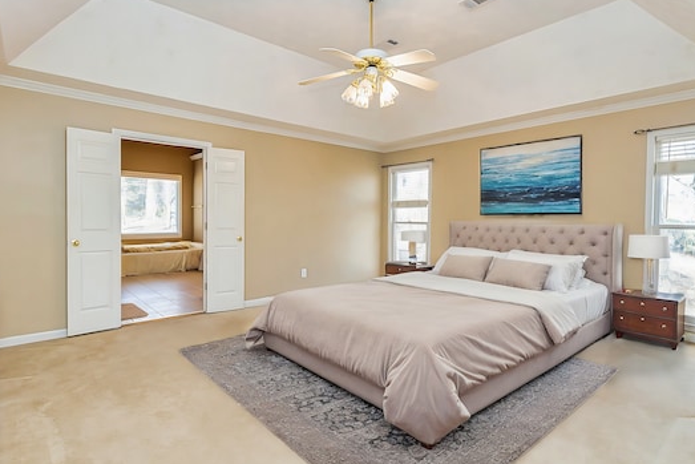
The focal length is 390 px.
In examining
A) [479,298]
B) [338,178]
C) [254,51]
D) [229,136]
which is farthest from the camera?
[338,178]

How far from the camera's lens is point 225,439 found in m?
2.28

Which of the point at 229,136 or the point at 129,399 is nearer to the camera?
the point at 129,399

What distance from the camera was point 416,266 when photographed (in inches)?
229

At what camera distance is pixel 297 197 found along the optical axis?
589 cm

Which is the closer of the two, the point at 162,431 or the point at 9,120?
the point at 162,431

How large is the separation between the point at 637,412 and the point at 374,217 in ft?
15.9

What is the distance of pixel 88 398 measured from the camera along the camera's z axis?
8.98ft

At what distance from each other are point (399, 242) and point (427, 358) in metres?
4.80

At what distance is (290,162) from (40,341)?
143 inches

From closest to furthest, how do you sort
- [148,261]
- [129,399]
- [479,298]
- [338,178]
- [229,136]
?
1. [129,399]
2. [479,298]
3. [229,136]
4. [338,178]
5. [148,261]

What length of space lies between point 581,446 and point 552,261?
240 cm

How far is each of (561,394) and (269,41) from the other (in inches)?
169

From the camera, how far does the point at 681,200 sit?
162 inches

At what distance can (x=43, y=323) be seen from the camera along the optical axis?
391 centimetres

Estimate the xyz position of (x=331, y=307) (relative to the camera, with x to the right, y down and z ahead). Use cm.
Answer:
(-13, 59, 305)

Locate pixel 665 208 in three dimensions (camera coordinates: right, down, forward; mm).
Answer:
(3384, -261, 4215)

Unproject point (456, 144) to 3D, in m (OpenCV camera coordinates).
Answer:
(1.65, -1.34, 5.90)

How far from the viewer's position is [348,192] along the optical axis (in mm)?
6557

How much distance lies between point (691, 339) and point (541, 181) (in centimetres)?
222

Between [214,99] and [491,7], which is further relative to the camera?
[214,99]

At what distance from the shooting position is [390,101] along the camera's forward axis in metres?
3.18

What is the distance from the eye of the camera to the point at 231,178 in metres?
5.12
